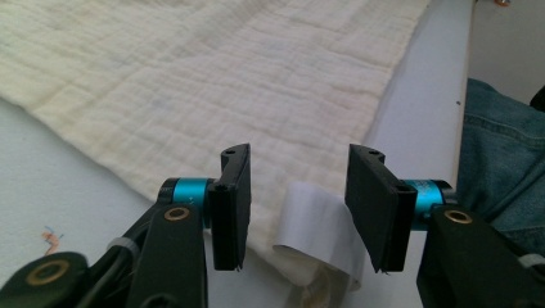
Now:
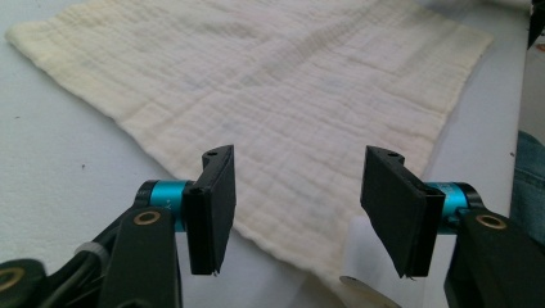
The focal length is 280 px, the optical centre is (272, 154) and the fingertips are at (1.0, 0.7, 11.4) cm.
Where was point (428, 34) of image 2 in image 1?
out of view
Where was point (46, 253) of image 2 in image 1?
out of view
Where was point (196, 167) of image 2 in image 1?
[121, 150]
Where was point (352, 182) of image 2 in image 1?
[294, 148]
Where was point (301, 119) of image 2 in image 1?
[239, 88]
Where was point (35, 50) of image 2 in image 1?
out of view
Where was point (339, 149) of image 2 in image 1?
[281, 115]
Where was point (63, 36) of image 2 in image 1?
out of view
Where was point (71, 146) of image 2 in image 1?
out of view
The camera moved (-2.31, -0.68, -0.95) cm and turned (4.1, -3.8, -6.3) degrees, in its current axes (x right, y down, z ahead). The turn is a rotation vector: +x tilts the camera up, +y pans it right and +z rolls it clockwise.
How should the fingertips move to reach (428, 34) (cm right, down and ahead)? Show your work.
In image 1: out of view, so can't triangulate
Depth by eye ~ 26.4 cm
Right of the camera ~ 14.9 cm
Down from the camera ~ -11.5 cm
From the fingertips = (right, down, depth) - fingertips = (14.9, -11.5, 26.4) - (1.0, 0.7, 11.4) = (13.9, -12.2, 15.0) cm
Between the fingers? no
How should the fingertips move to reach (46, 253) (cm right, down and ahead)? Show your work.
In image 1: out of view, so can't triangulate
Depth by eye ~ 11.9 cm
Right of the camera = (x - centre x) * depth / focal length = (46 - 272) * 11.9 / 280 = -9.6 cm
Down from the camera = (y - centre y) * depth / focal length = (253 - 154) * 11.9 / 280 = 4.2 cm
From the fingertips = (right, down, depth) - fingertips = (-9.6, 4.2, 11.9) - (1.0, 0.7, 11.4) = (-10.6, 3.5, 0.5) cm
Between the fingers? no
